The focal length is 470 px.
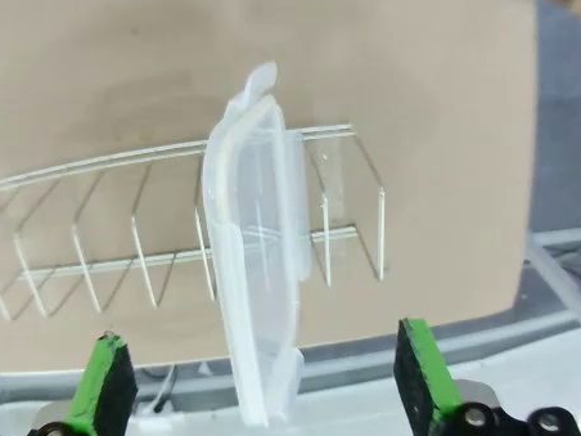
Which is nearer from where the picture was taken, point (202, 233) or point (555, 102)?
point (202, 233)

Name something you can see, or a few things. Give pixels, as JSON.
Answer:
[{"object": "wire rack", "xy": [97, 247]}, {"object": "lid", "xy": [260, 254]}]

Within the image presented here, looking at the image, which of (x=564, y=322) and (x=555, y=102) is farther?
(x=564, y=322)

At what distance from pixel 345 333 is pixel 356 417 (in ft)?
3.870

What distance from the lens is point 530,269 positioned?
4.999ft

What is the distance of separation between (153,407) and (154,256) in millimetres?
1376

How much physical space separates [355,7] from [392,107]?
0.264 ft

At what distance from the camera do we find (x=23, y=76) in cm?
30.5

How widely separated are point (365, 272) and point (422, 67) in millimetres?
178

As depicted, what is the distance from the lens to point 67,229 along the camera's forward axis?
36.1 centimetres

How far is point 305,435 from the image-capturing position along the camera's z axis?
1416 mm

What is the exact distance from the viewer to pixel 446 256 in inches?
15.91

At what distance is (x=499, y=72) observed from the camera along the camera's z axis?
336 millimetres

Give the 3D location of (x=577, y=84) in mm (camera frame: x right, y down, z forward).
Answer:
(899, -425, 1233)

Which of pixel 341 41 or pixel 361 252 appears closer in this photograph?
pixel 341 41

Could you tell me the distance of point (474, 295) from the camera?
42.7 cm

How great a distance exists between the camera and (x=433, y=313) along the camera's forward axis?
432 mm

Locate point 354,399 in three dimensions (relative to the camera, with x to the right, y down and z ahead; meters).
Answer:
(0.224, 0.627, 1.532)
